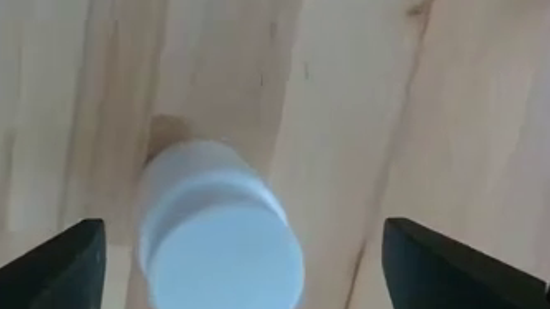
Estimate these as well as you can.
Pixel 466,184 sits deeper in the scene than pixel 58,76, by 4.1 centimetres.
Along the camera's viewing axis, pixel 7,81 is 17.0 centimetres out.
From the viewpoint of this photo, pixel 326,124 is 19.7 centimetres away.
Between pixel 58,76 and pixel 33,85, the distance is 0.9 centimetres.
